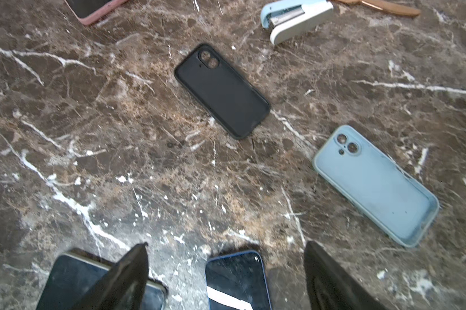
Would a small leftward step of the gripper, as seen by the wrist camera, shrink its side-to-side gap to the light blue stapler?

no

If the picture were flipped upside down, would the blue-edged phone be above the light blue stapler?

yes

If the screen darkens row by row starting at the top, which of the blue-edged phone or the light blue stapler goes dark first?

the light blue stapler

